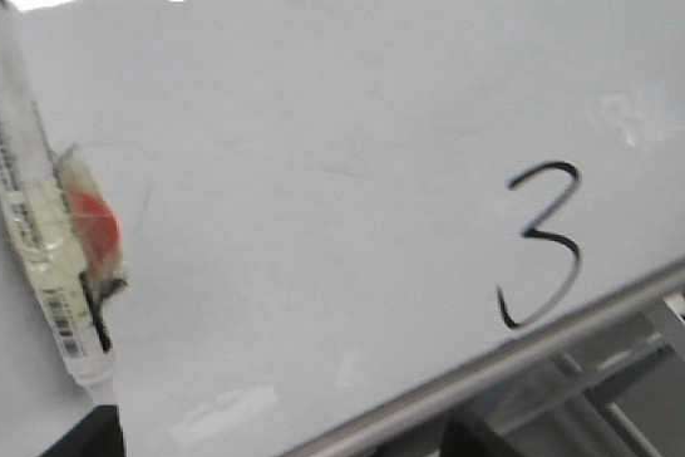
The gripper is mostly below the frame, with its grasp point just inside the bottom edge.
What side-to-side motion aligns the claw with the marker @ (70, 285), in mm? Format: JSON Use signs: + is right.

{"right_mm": -58}

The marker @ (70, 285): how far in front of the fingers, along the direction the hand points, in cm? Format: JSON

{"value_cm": 6.5}

